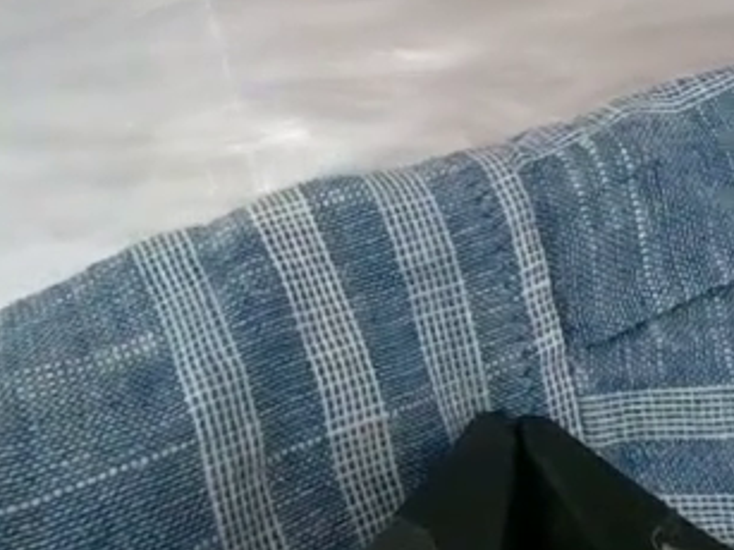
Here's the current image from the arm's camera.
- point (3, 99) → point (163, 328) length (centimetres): 5.2
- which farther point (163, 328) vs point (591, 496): point (163, 328)
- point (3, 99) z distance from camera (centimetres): 12.9
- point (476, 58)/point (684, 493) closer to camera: point (684, 493)
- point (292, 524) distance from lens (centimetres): 10.1
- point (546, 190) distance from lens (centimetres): 11.6
